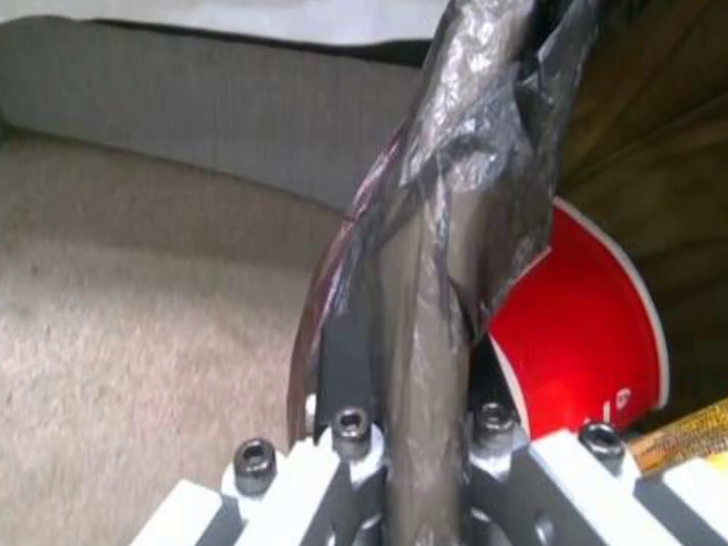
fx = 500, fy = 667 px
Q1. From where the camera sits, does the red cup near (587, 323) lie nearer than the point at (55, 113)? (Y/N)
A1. Y

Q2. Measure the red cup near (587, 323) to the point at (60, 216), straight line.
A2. 21.9 in

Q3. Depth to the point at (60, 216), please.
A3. 21.7 in

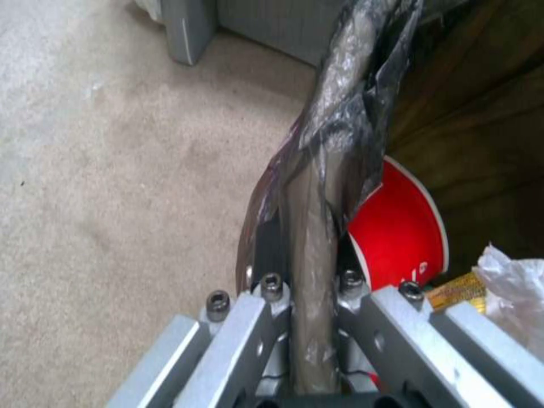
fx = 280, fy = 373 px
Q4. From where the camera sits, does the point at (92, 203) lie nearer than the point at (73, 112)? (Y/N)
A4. Y

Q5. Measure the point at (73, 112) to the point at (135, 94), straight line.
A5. 4.6 in

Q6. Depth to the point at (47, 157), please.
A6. 19.0 in

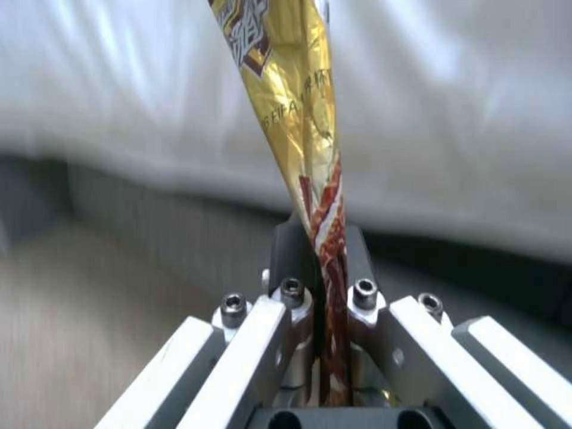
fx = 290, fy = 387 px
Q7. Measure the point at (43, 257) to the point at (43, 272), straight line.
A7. 1.2 in

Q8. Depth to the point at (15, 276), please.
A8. 15.8 in

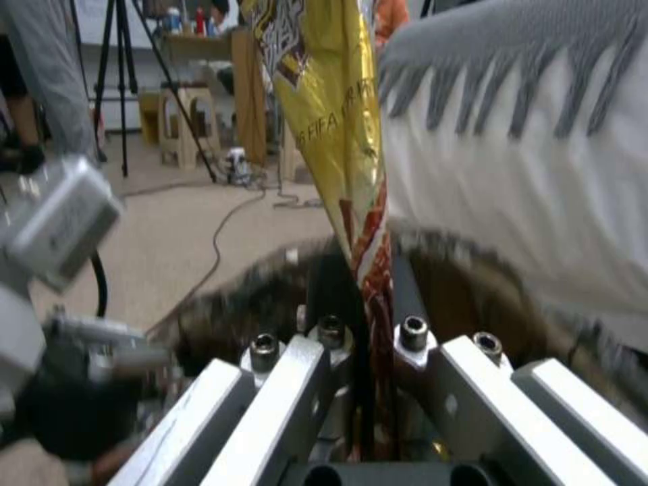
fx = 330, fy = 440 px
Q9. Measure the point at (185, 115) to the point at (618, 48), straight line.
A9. 90.4 in

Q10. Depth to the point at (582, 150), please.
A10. 15.2 in

